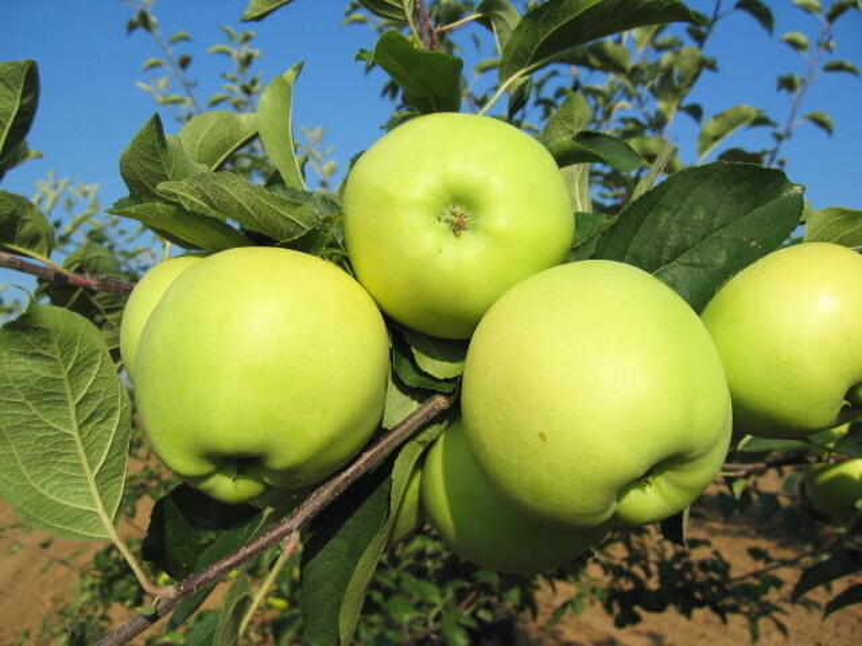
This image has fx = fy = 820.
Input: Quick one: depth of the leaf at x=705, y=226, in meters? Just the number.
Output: 0.258
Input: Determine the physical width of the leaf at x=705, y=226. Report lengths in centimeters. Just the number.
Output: 3.7
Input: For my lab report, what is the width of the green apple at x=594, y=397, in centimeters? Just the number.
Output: 7.5
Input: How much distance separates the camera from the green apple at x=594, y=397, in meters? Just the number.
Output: 0.215
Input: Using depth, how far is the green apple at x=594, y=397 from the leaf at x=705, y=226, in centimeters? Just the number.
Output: 7.9
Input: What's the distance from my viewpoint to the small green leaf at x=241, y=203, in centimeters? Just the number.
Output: 24.4
